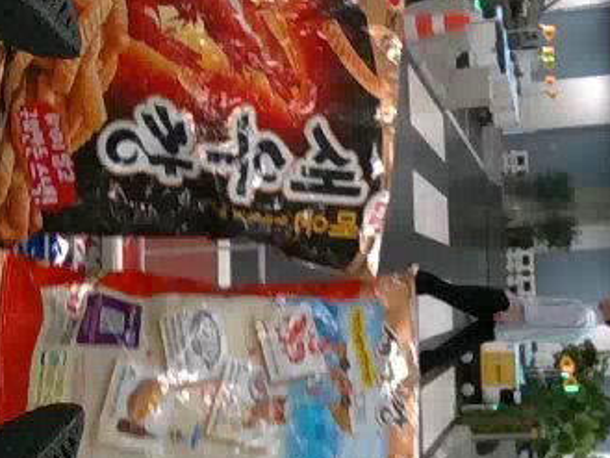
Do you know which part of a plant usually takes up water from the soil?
The roots usually take up water from the soil.
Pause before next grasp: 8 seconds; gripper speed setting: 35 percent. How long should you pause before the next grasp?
You should pause for 8 seconds.
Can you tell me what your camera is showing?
The view, turned on its side, shows two colourful packages up close, one with large Korean lettering, with a person and green plants in the background.
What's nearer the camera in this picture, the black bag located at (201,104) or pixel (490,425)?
black bag located at (201,104)
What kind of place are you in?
You are in an indoor space with a floor of dark and light areas.
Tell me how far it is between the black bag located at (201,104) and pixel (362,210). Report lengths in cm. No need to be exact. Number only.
10
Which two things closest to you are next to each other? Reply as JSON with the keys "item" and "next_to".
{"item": "black and red snack bag with large white Korean lettering", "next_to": "white, blue and red package"}
